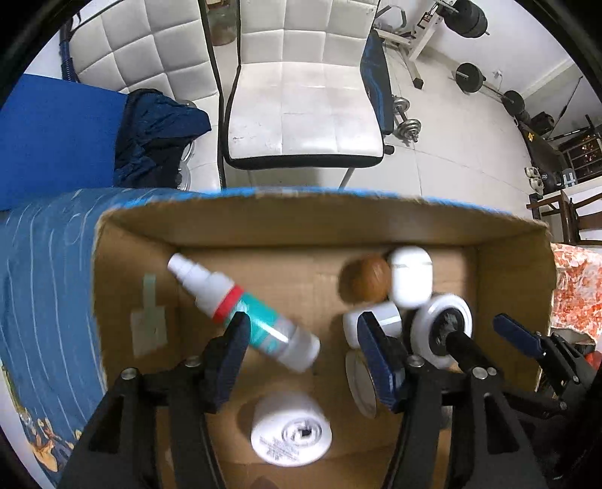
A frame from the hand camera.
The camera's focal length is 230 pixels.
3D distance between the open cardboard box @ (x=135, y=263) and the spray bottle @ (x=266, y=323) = 9.5 cm.
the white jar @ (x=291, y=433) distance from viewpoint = 13.9 cm.
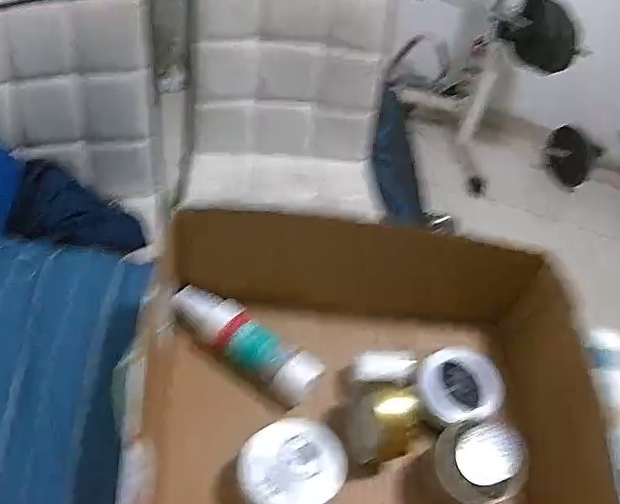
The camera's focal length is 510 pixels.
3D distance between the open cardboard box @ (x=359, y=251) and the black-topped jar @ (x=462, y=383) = 13.7 cm.
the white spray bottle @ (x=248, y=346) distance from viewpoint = 37.3 cm.
